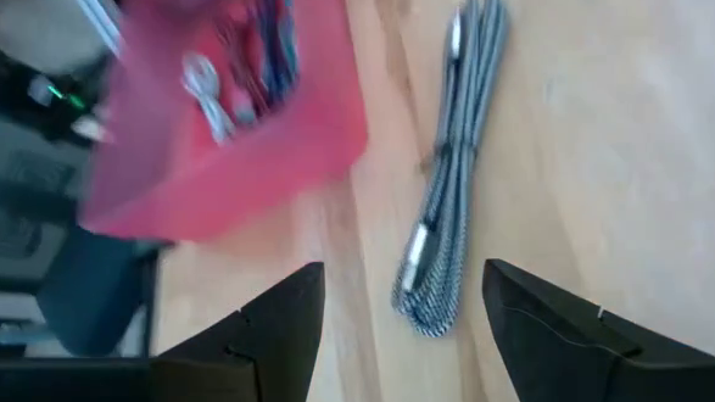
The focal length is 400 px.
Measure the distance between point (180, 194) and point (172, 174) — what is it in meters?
0.10

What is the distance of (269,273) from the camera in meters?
0.24

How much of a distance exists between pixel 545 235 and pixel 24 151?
132.8 cm

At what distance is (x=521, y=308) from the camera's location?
0.08 meters

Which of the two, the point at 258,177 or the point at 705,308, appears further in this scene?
the point at 258,177

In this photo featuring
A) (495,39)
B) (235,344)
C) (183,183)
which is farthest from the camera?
(183,183)

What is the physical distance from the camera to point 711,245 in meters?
0.12

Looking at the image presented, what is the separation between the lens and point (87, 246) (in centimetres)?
106.8

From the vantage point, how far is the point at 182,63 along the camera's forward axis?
14.48 inches

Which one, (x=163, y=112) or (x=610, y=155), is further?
(x=163, y=112)

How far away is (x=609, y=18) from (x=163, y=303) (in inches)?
12.59

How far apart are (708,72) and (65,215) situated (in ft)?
4.64

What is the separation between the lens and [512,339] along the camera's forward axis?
0.09 metres

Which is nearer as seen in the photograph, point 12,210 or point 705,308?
point 705,308

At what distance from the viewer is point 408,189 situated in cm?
19.9

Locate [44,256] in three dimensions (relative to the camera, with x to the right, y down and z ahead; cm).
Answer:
(-90.4, 16.1, 113.7)

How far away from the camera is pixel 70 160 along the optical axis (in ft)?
3.73

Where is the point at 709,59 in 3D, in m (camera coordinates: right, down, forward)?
(0.130, -0.053, 0.143)

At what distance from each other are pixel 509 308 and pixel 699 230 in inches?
3.57

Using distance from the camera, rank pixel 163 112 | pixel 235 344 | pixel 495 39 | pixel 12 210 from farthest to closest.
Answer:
pixel 12 210 → pixel 163 112 → pixel 495 39 → pixel 235 344

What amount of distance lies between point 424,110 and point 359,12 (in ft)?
0.34

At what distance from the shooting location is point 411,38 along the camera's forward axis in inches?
9.19

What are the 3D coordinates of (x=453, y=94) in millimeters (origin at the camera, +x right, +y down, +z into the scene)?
(48, -53, 195)
